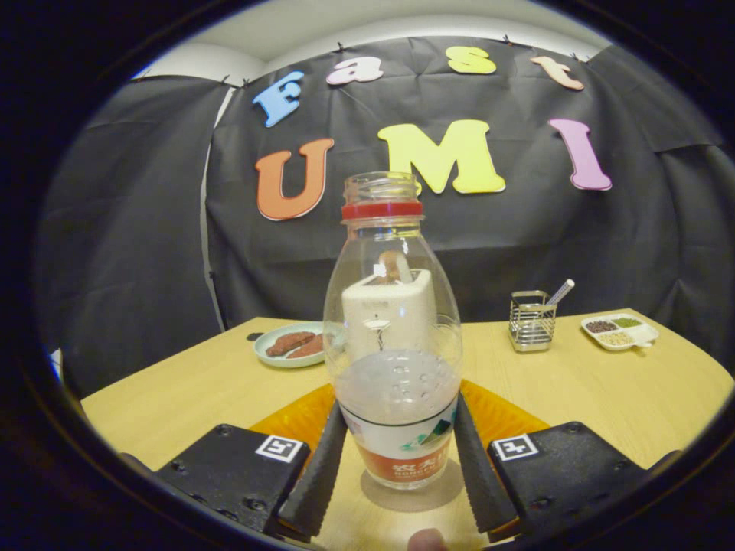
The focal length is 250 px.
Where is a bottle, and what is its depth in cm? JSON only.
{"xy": [393, 339], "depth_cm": 9.0}
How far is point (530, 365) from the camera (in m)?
0.33
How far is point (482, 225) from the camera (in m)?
0.61
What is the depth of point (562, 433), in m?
0.06
